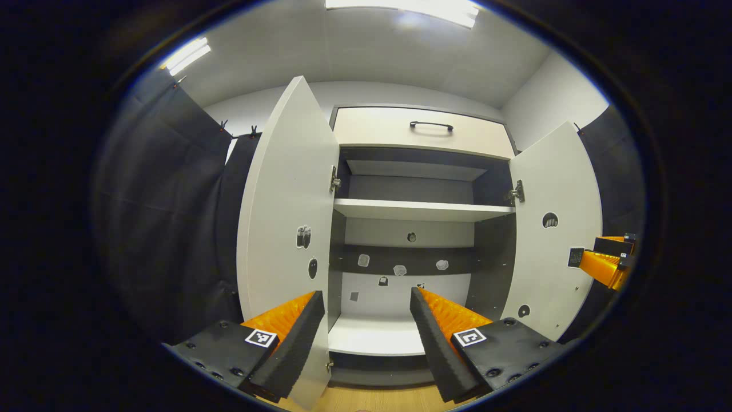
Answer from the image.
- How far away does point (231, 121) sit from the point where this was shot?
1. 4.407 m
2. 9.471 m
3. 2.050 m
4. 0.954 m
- 4
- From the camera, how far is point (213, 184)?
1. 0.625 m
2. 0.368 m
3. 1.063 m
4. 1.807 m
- 1
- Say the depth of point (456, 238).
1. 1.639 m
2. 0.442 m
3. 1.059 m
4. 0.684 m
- 2
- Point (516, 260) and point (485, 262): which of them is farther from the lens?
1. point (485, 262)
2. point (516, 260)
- 1
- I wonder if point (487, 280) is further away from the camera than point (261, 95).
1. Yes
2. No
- 2
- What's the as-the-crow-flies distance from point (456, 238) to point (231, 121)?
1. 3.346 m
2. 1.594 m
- 2
